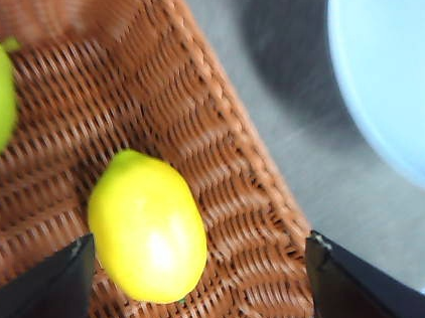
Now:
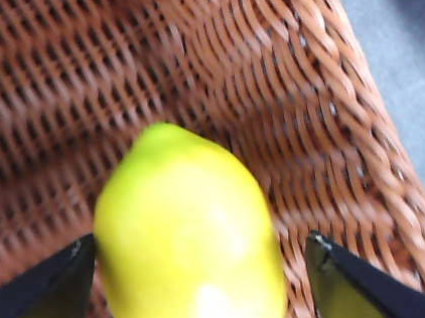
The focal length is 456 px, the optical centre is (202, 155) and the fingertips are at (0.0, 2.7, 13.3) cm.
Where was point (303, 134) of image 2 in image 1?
[216, 156]
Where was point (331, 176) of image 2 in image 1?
[234, 180]
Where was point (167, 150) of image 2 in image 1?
[131, 161]
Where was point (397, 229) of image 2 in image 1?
[272, 205]
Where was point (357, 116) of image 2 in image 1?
[243, 141]
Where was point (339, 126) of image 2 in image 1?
[235, 148]
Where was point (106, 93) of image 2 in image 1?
[94, 139]
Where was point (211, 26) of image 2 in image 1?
[159, 99]
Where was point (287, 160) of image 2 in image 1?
[208, 173]
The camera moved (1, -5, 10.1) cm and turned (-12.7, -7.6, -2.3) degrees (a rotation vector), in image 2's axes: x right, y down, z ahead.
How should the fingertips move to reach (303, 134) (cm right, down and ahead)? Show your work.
Match in image 1: (216, 156)
Lens distortion: small
Without the rotation = (216, 156) rotated by (12.7, 7.6, 2.3) degrees = (281, 54)
Disparity in y = 54 - 134 = -80 px
Pixels from centre = 54 - 155 = -101 px
Depth = (focal length · move down - pixels from centre · move ahead) / disparity = (456 · (-5) - (-101) · 10.1) / (-80) = (-2280 - (-1020.1)) / (-80) = -1259.9 / (-80) = 15.7 cm
Right of the camera = (x - centre x) · depth / focal length = (303 - 202) · 15.7 / 456 = 3.5 cm
Down from the camera = (y - centre y) · depth / focal length = (134 - 155) · 15.7 / 456 = -0.7 cm
From the fingertips = (right, down, depth) - fingertips = (3.5, -0.7, 15.7) - (0.0, 2.7, 13.3) = (3.5, -3.4, 2.4) cm
Is that point where the fingertips would close? no
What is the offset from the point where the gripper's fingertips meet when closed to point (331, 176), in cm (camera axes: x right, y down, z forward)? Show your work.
Match in image 1: (234, 180)
Lens distortion: small
Without the rotation = (234, 180) rotated by (12.7, 7.6, 2.3) degrees = (298, 80)
Disparity in y = 80 - 176 = -96 px
Pixels from centre = 80 - 155 = -75 px
Depth = (focal length · move down - pixels from centre · move ahead) / disparity = (456 · (-5) - (-75) · 10.1) / (-96) = (-2280 - (-757.5)) / (-96) = -1522.5 / (-96) = 15.9 cm
Right of the camera = (x - centre x) · depth / focal length = (331 - 202) · 15.9 / 456 = 4.5 cm
Down from the camera = (y - centre y) · depth / focal length = (176 - 155) · 15.9 / 456 = 0.7 cm
From the fingertips = (right, down, depth) - fingertips = (4.5, 0.7, 15.9) - (0.0, 2.7, 13.3) = (4.5, -2.0, 2.6) cm
Is that point where the fingertips would close? no
